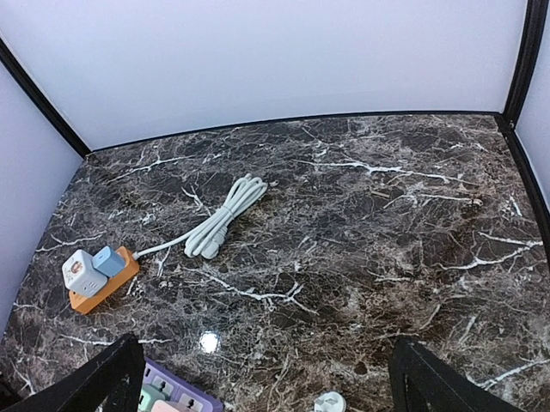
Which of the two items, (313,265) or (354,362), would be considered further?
(313,265)

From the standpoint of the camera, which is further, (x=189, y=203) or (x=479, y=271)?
(x=189, y=203)

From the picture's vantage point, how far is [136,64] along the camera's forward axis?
57.2 cm

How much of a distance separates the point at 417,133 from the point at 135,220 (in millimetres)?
581

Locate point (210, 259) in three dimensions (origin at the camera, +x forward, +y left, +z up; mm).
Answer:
(464, 91, -84)

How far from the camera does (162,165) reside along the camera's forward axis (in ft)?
2.118

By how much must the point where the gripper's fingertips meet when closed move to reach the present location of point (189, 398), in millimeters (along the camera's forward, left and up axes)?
(218, 99, -192)

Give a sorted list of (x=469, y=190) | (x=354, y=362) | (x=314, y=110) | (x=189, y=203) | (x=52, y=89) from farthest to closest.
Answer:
(x=52, y=89)
(x=314, y=110)
(x=189, y=203)
(x=469, y=190)
(x=354, y=362)

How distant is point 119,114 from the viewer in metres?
0.706

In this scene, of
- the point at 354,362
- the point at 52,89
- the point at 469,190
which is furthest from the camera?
the point at 52,89

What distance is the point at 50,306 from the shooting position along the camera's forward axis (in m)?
0.501

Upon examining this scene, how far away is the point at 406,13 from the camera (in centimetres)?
39.3

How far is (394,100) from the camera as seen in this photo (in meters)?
0.545

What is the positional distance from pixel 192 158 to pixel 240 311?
0.362 m

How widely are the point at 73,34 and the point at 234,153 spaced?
49.3cm

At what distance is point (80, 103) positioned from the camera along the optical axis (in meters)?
0.687

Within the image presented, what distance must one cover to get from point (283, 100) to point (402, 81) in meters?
0.254

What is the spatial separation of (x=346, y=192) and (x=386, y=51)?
281 mm

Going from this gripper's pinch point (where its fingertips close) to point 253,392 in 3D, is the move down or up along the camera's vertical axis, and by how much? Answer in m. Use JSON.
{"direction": "down", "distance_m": 0.186}

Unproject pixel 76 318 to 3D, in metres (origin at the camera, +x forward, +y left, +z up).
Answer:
(0.465, 0.370, -0.216)

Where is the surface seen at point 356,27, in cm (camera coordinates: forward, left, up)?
(43.9, -15.8, 31.9)

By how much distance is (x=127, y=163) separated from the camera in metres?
0.698

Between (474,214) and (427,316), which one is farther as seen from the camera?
(474,214)

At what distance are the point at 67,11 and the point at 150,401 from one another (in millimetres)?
757

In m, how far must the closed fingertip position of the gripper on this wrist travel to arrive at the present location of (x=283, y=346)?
0.291

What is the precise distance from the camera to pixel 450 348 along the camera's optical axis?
286mm

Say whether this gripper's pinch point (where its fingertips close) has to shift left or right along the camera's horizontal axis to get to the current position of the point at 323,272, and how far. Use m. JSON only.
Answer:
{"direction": "right", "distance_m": 0.079}
